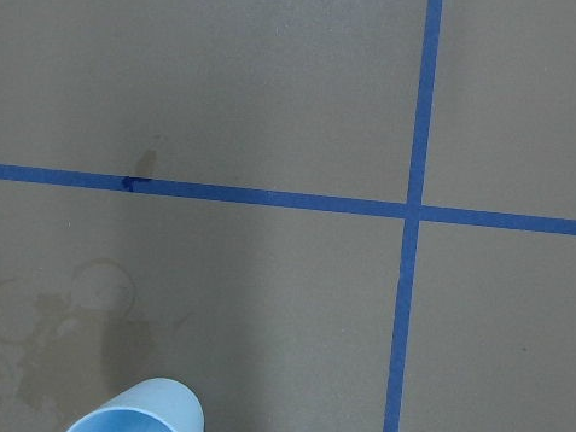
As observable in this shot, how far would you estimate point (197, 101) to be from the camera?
369mm

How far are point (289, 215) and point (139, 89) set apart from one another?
0.424ft

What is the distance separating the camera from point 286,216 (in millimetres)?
371

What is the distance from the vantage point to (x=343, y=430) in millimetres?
377

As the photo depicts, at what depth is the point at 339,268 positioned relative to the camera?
37.2 cm

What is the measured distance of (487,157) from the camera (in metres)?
0.367

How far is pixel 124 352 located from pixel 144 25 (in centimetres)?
21.7

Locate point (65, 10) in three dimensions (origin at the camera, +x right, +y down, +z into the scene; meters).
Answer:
(-0.147, -0.136, 0.367)

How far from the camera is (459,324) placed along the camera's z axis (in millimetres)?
372

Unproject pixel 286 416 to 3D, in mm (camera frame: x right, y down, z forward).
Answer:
(-1, 134, 377)

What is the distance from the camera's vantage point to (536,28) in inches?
14.27

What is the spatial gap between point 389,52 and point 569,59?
12.0cm

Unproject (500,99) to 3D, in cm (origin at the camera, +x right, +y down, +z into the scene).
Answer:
(14.1, -7.8, 36.5)

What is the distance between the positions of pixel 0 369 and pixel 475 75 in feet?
1.219

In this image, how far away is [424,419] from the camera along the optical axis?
37.6 centimetres

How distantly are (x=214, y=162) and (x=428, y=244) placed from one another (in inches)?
6.00

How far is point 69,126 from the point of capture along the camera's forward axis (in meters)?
0.371

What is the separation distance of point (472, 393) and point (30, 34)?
1.243ft
